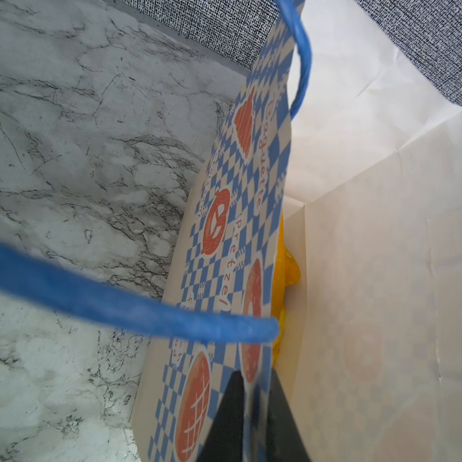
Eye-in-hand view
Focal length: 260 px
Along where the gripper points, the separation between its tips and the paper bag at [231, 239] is 4.0cm.
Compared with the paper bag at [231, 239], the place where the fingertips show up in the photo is lower.
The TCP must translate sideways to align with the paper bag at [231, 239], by 0.6cm left.
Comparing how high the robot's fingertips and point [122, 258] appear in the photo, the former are lower.
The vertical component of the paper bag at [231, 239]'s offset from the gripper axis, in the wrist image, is 3.5cm up.
